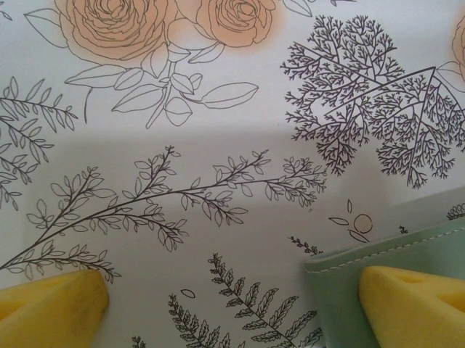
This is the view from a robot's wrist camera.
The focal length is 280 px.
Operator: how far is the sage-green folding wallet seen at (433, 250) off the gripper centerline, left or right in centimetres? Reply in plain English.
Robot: Just about 6.5 cm to the right.
